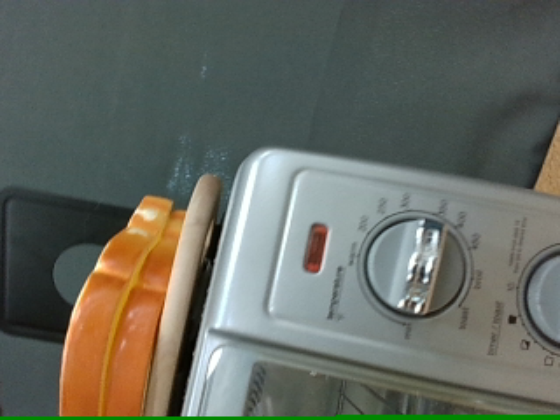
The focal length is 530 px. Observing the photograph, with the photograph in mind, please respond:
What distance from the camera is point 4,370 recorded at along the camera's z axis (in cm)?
51.0

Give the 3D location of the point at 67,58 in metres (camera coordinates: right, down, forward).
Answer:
(-0.196, -0.133, 0.477)

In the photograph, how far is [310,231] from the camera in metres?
0.214

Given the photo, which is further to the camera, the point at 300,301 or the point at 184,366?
the point at 184,366

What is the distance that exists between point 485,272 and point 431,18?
0.321m

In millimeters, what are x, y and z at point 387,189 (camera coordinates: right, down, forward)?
(39, -8, 212)

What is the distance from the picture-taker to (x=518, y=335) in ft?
0.665

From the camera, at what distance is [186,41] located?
1.547 ft

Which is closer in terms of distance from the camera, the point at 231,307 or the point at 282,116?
the point at 231,307

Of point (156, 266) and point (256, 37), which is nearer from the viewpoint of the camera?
point (156, 266)

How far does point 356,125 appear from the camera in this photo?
473 mm

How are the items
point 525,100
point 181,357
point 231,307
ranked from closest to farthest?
point 231,307 → point 181,357 → point 525,100

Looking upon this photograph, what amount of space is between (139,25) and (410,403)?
39.6 centimetres

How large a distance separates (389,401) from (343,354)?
0.025m

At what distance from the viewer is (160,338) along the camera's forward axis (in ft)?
0.855

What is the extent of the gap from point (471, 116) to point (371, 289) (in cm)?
31.2

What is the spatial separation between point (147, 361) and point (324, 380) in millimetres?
96

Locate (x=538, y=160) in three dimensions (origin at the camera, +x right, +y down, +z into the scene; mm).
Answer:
(216, -42, 467)

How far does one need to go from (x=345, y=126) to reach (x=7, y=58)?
0.307 metres

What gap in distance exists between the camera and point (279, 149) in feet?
0.729

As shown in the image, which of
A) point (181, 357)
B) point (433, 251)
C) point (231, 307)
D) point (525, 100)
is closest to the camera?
point (433, 251)

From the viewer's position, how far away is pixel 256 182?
8.71 inches

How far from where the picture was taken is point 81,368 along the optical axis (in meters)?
0.257
